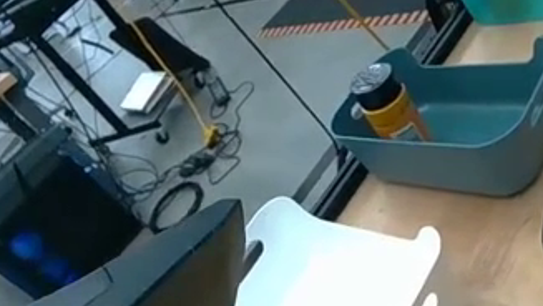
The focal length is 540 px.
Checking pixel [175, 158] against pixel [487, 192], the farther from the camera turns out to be pixel [175, 158].
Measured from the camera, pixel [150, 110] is three hundred thirty-four centimetres away.
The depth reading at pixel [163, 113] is three hundred thirty-nine centimetres.
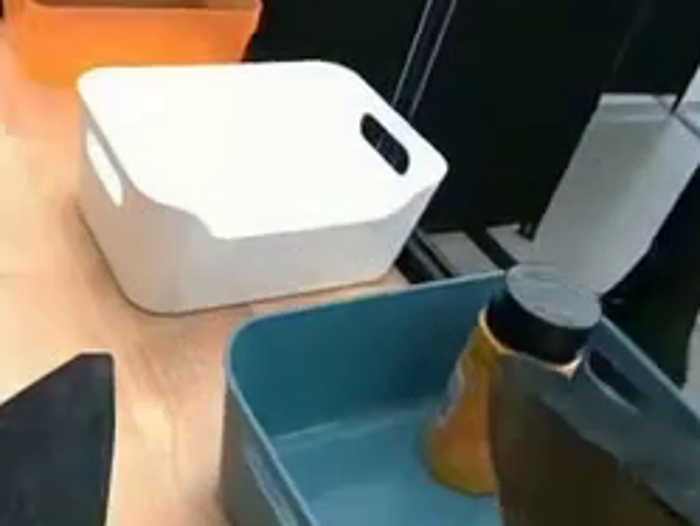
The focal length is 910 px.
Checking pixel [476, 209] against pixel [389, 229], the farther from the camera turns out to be pixel [476, 209].
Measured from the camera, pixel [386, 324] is forty-five centimetres away.
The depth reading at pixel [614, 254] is two hundred thirty-four centimetres.
